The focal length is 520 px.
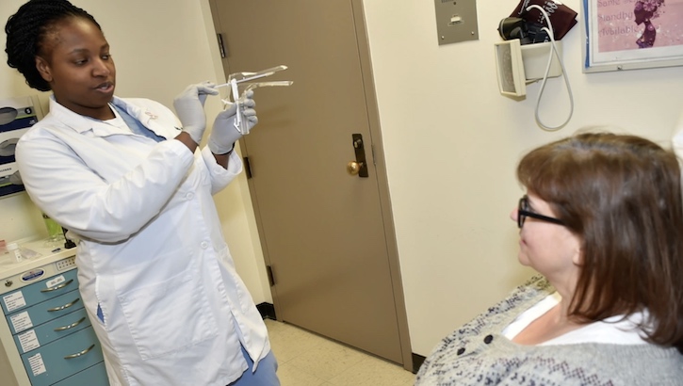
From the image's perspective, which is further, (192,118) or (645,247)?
(192,118)

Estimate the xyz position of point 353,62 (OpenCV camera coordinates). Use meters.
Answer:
(0.05, -0.50, 1.97)

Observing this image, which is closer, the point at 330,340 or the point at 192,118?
the point at 192,118

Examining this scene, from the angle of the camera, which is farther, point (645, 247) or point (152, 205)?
point (152, 205)

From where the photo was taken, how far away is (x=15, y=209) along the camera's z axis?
84.0 inches

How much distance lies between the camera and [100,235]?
49.5 inches

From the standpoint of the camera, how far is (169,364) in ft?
4.63

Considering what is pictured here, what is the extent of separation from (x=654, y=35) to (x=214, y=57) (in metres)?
1.97

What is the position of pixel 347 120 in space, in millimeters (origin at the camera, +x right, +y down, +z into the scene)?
(23, -296, 2088)

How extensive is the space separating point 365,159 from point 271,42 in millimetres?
674

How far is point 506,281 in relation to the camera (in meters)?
1.83

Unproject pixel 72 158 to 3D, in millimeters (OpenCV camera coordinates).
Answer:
(-678, -87, 1298)

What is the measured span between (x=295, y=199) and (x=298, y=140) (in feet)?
0.99

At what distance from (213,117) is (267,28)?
62cm

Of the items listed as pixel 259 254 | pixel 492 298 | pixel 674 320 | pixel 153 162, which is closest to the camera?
pixel 674 320

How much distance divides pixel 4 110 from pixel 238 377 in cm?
145

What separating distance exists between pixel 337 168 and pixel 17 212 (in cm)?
134

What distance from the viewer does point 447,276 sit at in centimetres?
201

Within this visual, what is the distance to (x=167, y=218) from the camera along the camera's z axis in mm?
1394

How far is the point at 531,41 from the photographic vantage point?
1.47 m

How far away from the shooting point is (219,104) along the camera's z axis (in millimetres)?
2691

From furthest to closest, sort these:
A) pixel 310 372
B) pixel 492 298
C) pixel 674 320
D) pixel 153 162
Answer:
1. pixel 310 372
2. pixel 492 298
3. pixel 153 162
4. pixel 674 320

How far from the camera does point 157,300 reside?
4.54 feet
